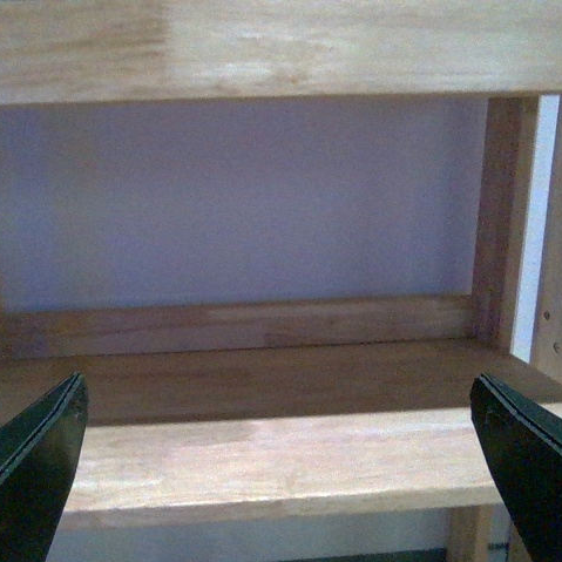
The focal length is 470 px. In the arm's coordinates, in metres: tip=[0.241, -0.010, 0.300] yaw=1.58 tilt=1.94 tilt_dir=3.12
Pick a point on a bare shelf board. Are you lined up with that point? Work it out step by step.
Bare shelf board: at (249, 464)
Where the gripper would land if lowered vertically: below the picture
Gap right in the picture ≈ -0.006 m
Gap up in the picture ≈ 0.251 m
Picture right, in the arm's axes = (cos(yaw), sin(yaw)) = (cos(1.58), sin(1.58)) = (-0.009, 1.000)
Picture up, in the arm's axes = (-sin(yaw), cos(yaw)) = (-1.000, -0.009)
Move = gap right * picture right + gap up * picture up = -0.006 * (-0.009, 1.000) + 0.251 * (-1.000, -0.009) = (-0.251, -0.008) m
Target = tip + move = (0.241, -0.010) + (-0.251, -0.008) = (-0.010, -0.018) m
Distance to move = sqrt((-0.251)^2 + (-0.008)^2) = 0.251 m
Lined up (within 0.02 m)? 0.251 >= 0.02, so no
